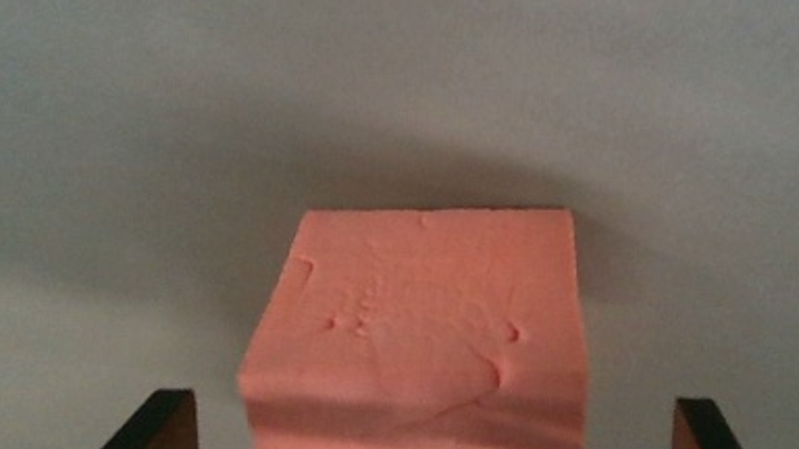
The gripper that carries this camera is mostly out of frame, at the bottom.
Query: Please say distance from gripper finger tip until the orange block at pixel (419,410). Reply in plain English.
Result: The straight-line distance between the gripper tips and the orange block at pixel (419,410) is 3.6 cm.
